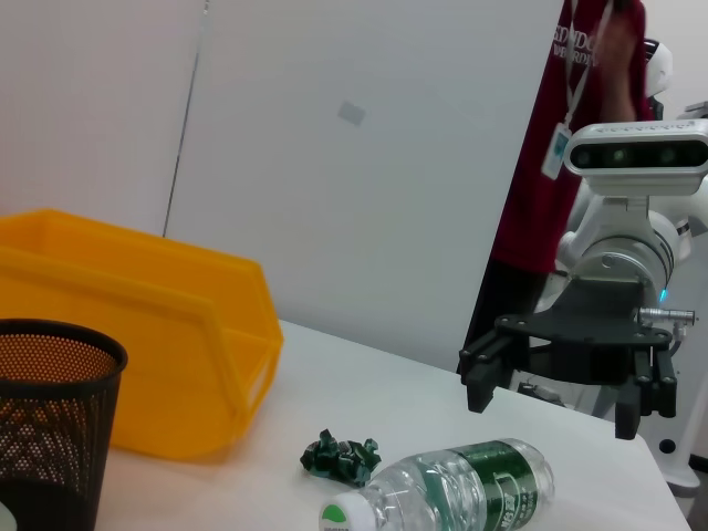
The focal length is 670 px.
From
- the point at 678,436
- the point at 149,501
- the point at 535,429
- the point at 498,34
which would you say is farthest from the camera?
the point at 678,436

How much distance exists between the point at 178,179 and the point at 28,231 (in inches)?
12.96

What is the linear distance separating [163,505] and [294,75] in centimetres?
54.6

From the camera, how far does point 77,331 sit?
0.371 meters

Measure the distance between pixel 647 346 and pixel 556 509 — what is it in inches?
8.57

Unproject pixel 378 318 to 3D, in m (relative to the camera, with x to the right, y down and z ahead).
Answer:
(0.040, 0.062, 0.832)

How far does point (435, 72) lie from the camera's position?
783mm

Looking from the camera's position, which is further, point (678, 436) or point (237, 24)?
point (678, 436)

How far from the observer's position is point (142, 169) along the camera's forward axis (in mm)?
759

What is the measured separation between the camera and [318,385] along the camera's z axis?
2.113 feet

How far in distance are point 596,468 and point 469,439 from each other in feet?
0.394

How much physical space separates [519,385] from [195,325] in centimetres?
208.0

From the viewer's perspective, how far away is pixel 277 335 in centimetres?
55.6

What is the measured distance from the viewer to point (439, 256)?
81.2cm

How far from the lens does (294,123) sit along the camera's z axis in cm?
81.3

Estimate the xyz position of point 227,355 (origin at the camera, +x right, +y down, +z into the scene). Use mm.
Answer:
(-75, 55, 423)

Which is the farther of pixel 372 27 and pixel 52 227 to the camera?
pixel 372 27

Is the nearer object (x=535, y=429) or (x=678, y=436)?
(x=535, y=429)

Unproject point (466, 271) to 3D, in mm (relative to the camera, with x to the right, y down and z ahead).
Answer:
(144, 4, 811)

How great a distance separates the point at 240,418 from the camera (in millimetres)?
439

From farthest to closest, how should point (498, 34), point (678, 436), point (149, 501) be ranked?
point (678, 436)
point (498, 34)
point (149, 501)

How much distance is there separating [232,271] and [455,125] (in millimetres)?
368

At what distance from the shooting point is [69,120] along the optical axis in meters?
0.603
